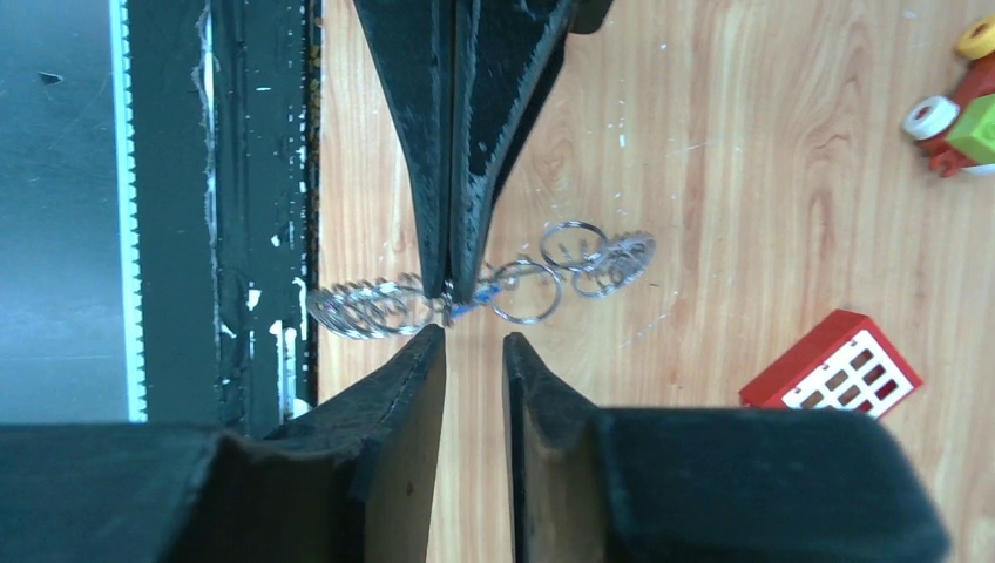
<question>Relative to my fingertips, how far to the side is the red block @ 844,372 in cm?</question>
<answer>24.5 centimetres right</answer>
<question>if the hand moves 15 centimetres straight ahead, does it still fall short of the red block @ 844,372
Answer yes or no.</question>
<answer>No</answer>
